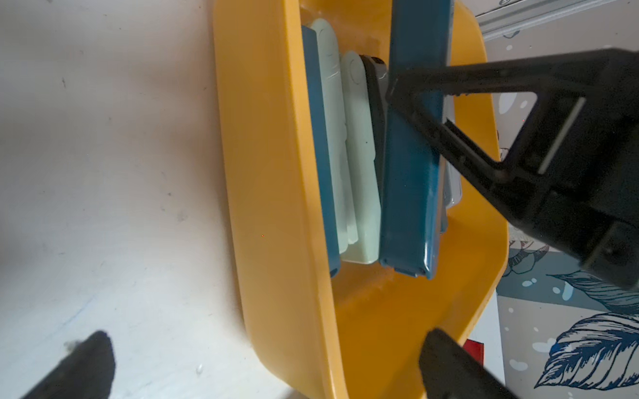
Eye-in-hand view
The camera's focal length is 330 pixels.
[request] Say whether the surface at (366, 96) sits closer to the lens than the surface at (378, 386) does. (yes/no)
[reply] No.
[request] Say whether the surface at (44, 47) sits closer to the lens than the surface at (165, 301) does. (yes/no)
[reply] Yes.
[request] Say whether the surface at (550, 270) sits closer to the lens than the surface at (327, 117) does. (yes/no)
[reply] No.
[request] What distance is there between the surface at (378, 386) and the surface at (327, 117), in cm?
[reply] 13.8 centimetres.
